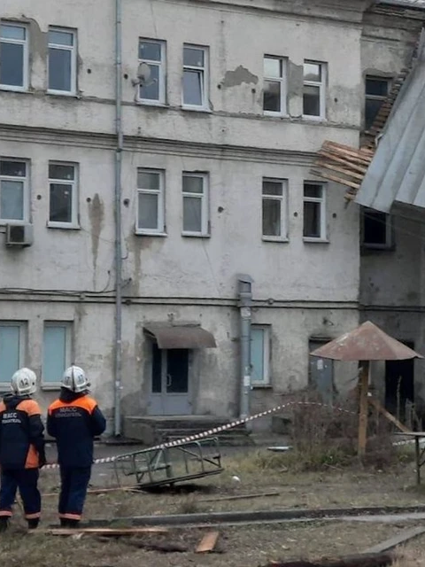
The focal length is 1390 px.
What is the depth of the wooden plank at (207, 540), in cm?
1347.7
